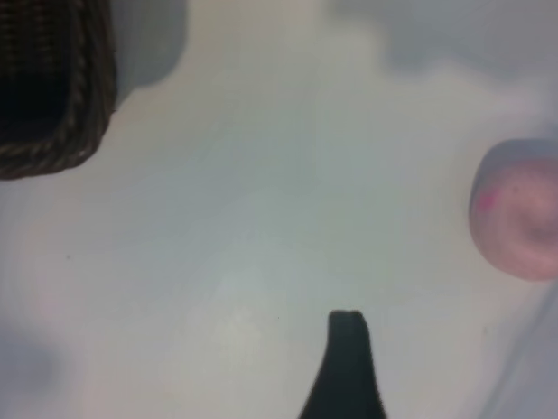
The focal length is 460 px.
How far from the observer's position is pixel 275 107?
0.23m

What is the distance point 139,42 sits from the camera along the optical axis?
0.756 feet

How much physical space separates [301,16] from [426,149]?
88 millimetres

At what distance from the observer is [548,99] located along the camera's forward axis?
21.9cm

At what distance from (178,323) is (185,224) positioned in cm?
5.1

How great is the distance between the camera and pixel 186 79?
0.23 m

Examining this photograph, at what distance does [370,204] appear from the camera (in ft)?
0.74

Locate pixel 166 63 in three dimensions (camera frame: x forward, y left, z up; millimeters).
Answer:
(230, 56, 72)

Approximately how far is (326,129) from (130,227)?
110 millimetres

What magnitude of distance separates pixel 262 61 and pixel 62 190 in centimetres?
12.0

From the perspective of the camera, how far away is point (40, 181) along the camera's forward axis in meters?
0.24

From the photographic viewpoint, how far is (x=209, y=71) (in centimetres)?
22.9

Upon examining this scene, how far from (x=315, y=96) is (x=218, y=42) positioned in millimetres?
54

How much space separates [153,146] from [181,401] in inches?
5.11

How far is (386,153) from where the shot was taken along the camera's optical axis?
0.737 feet

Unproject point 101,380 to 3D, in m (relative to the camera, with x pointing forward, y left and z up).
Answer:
(0.241, 0.091, -0.088)

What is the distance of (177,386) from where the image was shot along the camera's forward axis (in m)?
0.24

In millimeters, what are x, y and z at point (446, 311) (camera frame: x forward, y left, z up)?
(227, -81, -50)
